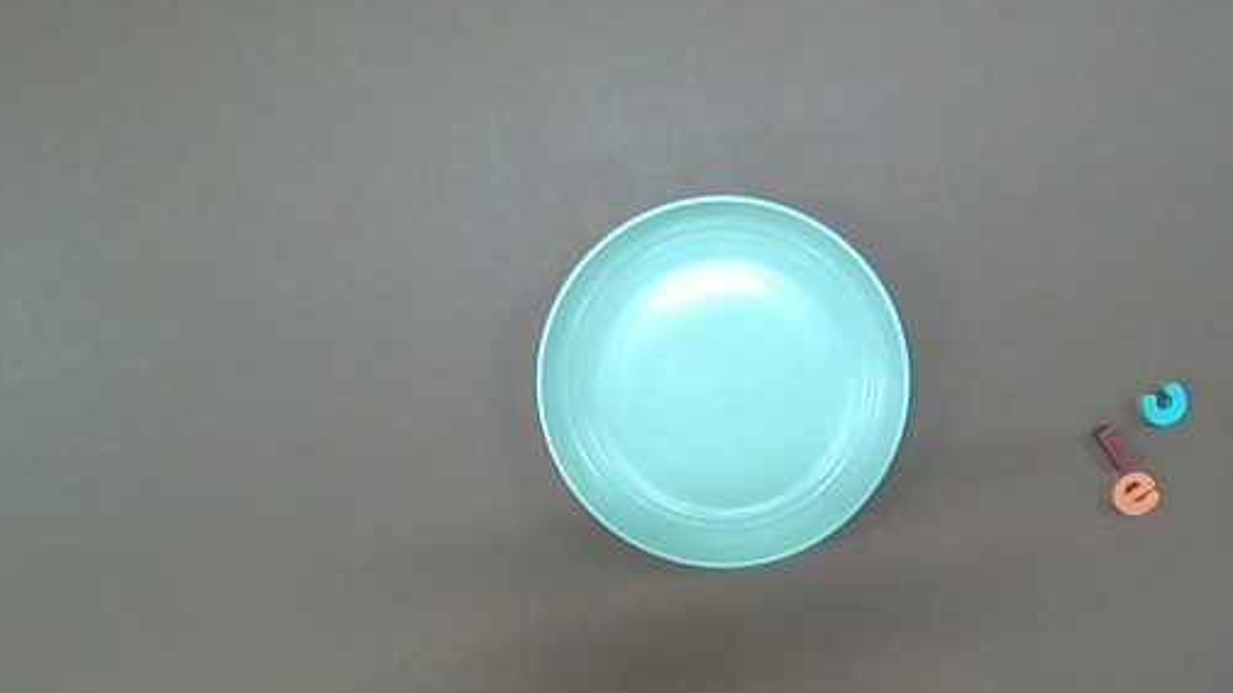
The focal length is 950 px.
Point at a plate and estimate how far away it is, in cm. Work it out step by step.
Location: (723, 379)
Opposite edges: (538, 381), (909, 381)
Span in pixels = 909 − 538 = 371 px
Real span ≈ 19.6 cm
Distance from the camera = focal length × real span ÷ span in pixels = 950 × 19.6 ÷ 371 = 50.2 cm
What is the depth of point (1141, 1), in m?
0.490
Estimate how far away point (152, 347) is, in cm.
51.3
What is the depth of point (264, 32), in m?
0.484
